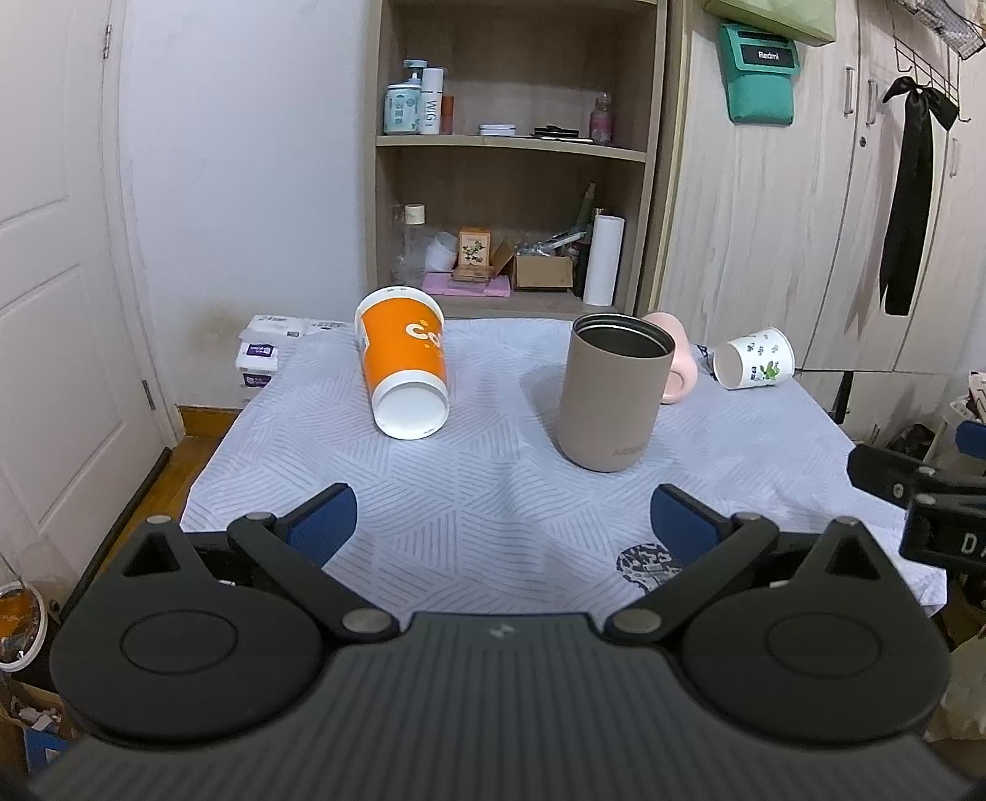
**Question:** When the small white paper cup @ (755, 360) and the orange paper cup @ (399, 321) are slid together sideways, which edge of the orange paper cup @ (399, 321) makes contact, right or left?
**Answer:** right

**Question:** Suppose the orange paper cup @ (399, 321) is moved to where the taupe cup @ (617, 365) now sits. Which way does it go in the image, right or left?
**Answer:** right

